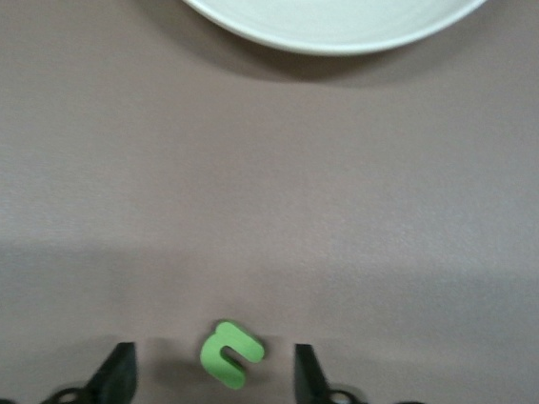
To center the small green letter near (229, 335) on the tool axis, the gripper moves 0.007 meters right and 0.017 meters up.
